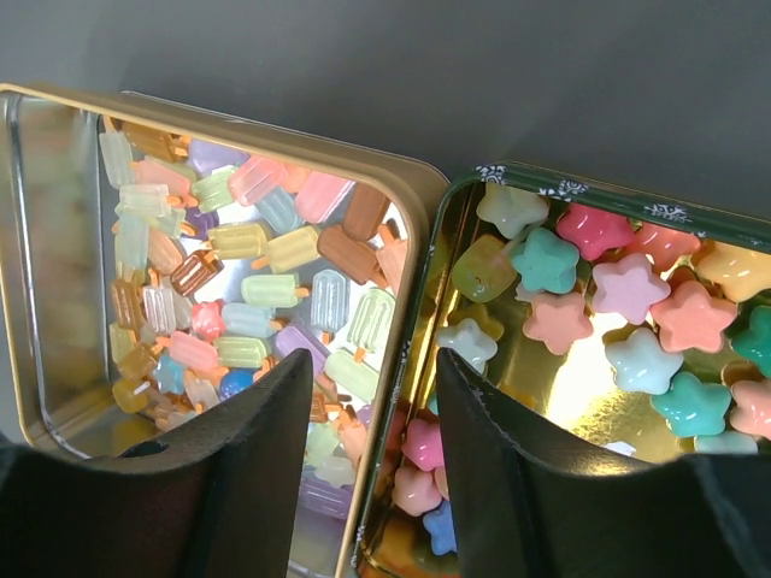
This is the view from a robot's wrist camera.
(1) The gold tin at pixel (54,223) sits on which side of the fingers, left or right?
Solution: left
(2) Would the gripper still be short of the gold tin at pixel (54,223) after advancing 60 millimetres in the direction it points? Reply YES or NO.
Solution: YES.
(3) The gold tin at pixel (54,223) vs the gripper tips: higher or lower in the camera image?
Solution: Higher.
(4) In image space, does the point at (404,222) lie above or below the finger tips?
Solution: Above.
